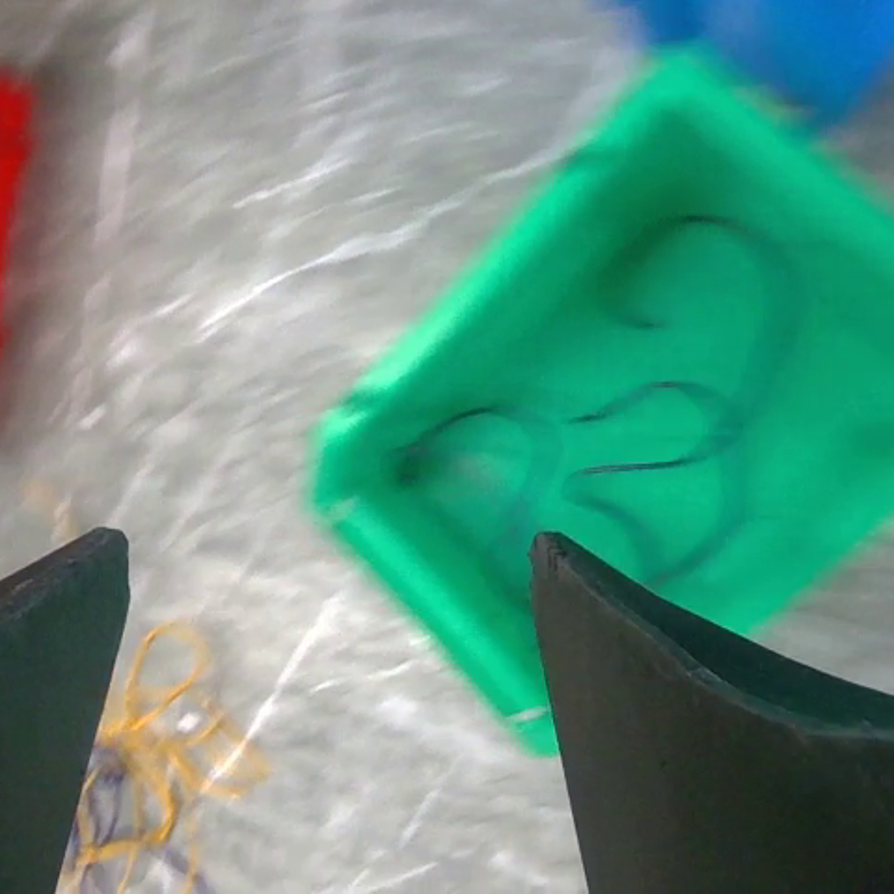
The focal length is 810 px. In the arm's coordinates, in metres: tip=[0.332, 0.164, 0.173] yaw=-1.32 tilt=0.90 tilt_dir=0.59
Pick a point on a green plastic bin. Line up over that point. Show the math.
Green plastic bin: pixel (710, 367)
Going straight down, the gripper lands at: (509, 478)
Error right in the image: about 0.068 m
Error up in the image: about 0.039 m
Image right, in the arm's axes = (cos(yaw), sin(yaw)) = (cos(-1.32), sin(-1.32)) = (0.248, -0.969)
Image up, in the arm's axes = (-sin(yaw), cos(yaw)) = (0.969, 0.248)
Move = error right * image right + error up * image up = 0.068 * (0.248, -0.969) + 0.039 * (0.969, 0.248) = (0.055, -0.056) m
Goal = tip + move = (0.332, 0.164) + (0.055, -0.056) = (0.387, 0.108) m
Distance to move = sqrt(0.055^2 + (-0.056)^2) = 0.078 m
Lined up before the move (within 0.02 m)? 0.078 >= 0.02, so no
